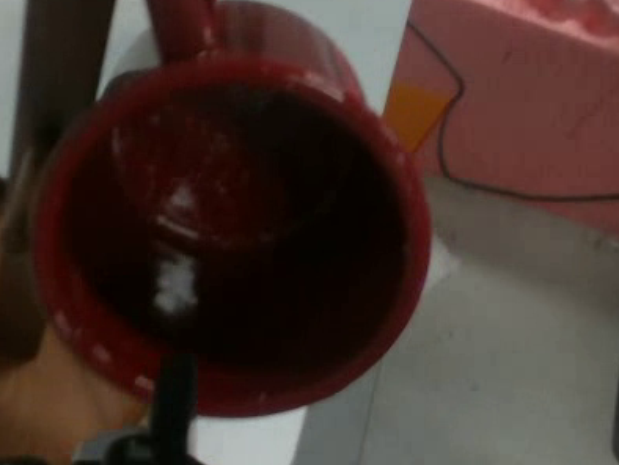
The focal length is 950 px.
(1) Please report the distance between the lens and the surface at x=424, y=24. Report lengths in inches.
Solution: ~42.2 in
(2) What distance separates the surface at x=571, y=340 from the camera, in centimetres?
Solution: ~126.8 cm
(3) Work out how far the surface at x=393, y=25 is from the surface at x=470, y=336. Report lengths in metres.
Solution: ~0.677 m
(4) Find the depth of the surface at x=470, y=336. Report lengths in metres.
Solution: ~1.231 m
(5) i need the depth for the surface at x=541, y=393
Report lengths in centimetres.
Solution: ~121.8 cm
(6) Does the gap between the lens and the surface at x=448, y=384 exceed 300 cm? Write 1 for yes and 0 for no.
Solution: 0
